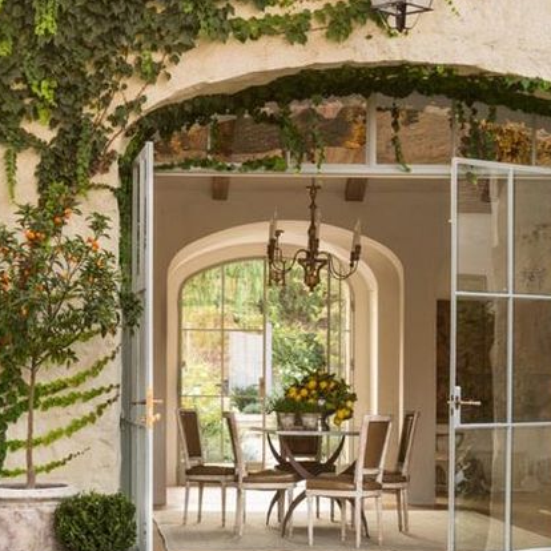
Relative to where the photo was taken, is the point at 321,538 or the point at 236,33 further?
the point at 321,538

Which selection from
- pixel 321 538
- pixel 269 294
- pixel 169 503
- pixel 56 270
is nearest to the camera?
pixel 56 270

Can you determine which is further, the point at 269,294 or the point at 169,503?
the point at 269,294

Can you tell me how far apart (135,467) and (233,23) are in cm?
256

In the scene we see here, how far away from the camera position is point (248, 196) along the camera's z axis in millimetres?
15250

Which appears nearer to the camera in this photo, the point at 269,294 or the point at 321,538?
the point at 321,538

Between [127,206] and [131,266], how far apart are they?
35 cm

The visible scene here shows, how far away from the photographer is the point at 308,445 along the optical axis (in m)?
13.0

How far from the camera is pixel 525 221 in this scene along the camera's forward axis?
29.1 feet

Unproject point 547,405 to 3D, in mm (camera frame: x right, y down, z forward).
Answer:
(1613, 768, 8938)

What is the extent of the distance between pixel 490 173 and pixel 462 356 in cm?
108

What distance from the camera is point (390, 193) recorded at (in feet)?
50.9

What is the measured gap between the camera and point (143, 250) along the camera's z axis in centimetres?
793

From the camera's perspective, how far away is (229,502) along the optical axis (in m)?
15.3

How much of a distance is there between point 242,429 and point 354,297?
6.77 ft

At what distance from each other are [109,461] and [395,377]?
8.01 metres

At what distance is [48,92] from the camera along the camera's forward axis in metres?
8.03

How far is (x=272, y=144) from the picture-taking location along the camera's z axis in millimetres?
8952

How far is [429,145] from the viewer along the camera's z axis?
913 centimetres

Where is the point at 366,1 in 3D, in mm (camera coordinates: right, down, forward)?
(510, -1527, 8247)

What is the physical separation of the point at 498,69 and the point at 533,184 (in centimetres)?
84

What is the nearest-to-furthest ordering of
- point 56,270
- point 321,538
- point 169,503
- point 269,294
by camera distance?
point 56,270 → point 321,538 → point 169,503 → point 269,294

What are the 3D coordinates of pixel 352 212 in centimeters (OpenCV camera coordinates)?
(80, -66, 1556)
